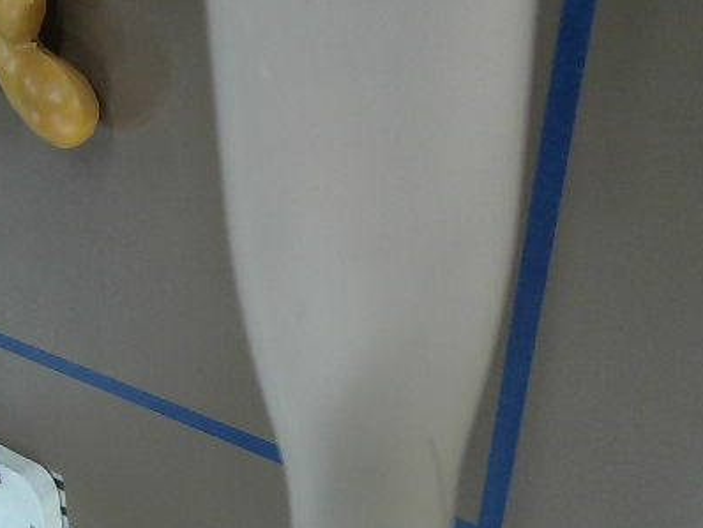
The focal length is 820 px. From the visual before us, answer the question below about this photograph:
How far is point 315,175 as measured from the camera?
0.13m

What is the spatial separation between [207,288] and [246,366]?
0.134 feet

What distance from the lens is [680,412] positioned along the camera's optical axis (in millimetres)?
287

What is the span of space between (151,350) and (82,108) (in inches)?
4.96

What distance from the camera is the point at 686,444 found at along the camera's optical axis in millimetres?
289

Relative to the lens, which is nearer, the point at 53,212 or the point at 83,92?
the point at 83,92

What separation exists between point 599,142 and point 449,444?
0.17m

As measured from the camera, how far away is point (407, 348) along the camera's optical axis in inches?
4.88

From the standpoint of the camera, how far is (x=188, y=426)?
0.41m

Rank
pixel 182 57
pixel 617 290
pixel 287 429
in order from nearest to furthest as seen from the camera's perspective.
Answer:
1. pixel 287 429
2. pixel 617 290
3. pixel 182 57

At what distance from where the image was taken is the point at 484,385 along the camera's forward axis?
32.2 cm

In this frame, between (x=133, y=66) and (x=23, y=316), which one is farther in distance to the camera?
(x=23, y=316)

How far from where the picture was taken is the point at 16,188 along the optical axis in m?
0.43

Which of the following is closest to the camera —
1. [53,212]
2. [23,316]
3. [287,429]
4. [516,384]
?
[287,429]

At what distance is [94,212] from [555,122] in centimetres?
23.2

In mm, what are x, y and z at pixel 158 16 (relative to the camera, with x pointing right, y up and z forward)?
(-82, 105, 347)

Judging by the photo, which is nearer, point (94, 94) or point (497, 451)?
point (497, 451)

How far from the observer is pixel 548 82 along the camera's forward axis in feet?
0.91

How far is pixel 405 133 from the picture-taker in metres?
0.12

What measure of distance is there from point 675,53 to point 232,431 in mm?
257

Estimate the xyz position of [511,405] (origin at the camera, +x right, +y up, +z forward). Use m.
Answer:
(0.061, -0.055, 0.318)

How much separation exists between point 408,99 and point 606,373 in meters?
0.20

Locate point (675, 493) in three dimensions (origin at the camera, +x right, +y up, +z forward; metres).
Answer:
(0.115, -0.082, 0.296)
